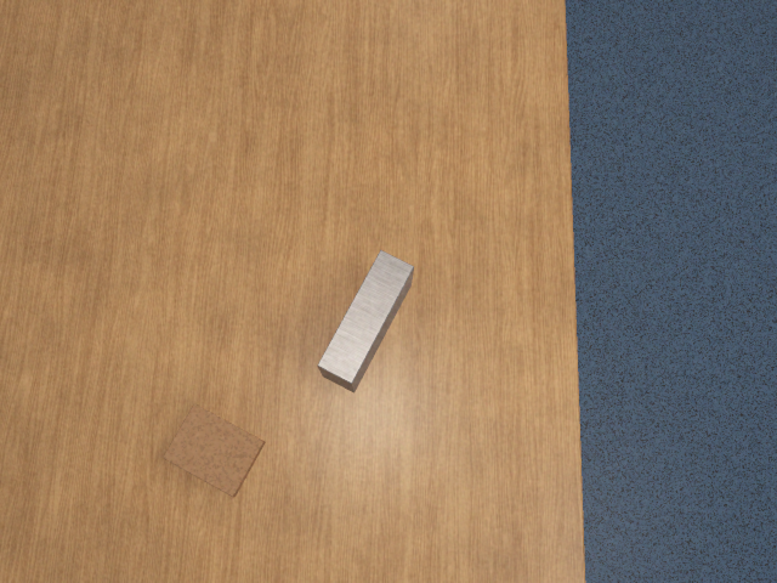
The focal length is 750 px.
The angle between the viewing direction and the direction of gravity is 15°.
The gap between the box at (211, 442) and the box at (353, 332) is 3.4 in.
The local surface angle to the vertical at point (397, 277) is 89°.
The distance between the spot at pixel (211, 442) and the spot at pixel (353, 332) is 7.2 in.
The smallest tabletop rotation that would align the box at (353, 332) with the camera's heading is 25°.
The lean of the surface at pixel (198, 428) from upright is 90°.
